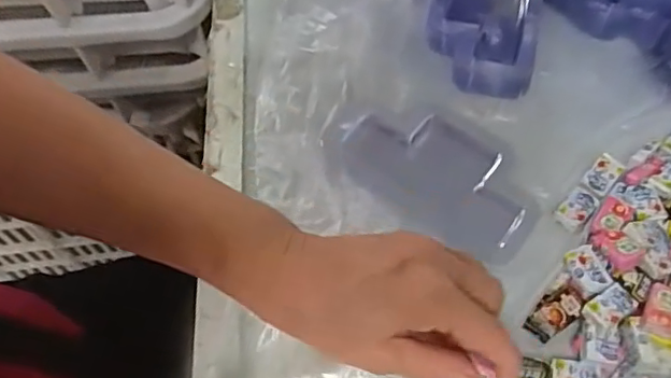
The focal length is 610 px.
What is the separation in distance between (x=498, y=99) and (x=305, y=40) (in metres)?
0.138

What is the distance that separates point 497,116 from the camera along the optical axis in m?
0.403

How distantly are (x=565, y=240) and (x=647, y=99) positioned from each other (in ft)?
0.418

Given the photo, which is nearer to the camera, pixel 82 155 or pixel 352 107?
pixel 82 155

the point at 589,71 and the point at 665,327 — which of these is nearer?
the point at 665,327

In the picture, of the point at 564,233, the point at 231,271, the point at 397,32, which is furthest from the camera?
the point at 397,32

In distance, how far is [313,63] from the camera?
422mm

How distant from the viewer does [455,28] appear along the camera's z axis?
1.384ft

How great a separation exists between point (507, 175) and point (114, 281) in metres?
0.327

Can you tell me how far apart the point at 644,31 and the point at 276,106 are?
265 millimetres

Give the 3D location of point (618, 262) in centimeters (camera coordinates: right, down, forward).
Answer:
(15.5, 4.0, 32.0)

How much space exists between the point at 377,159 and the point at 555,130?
0.120 metres

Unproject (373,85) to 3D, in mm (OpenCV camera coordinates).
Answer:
(26, -69, 416)

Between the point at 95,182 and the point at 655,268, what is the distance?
29.0 cm

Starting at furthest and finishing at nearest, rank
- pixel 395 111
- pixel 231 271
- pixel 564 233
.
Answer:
pixel 395 111 > pixel 564 233 > pixel 231 271

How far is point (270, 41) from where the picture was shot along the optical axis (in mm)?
453

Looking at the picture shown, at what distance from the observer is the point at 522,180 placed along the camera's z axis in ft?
1.230

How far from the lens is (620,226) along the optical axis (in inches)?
13.35

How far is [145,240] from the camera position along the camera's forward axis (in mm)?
292

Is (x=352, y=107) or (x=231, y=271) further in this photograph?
(x=352, y=107)

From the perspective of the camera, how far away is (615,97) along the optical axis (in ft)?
1.332

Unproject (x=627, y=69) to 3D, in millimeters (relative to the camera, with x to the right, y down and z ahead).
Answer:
(208, -85, 421)

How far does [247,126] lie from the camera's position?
422mm
